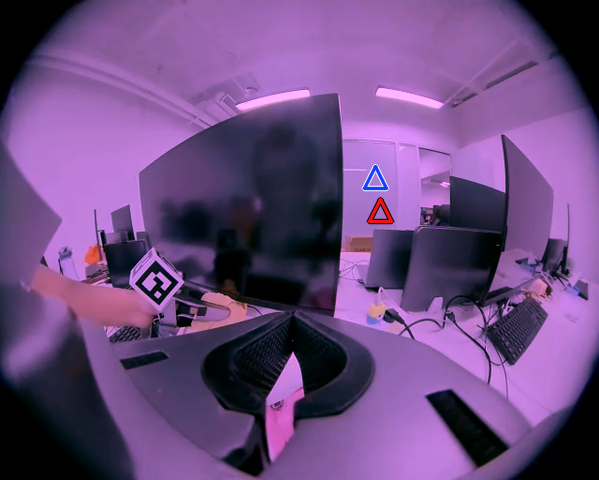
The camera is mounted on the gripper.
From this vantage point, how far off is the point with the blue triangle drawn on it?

2.30 m or so.

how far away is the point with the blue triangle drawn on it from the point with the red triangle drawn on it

It comes to 0.62 m.

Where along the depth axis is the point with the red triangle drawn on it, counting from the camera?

Roughly 2.42 m from the viewpoint.

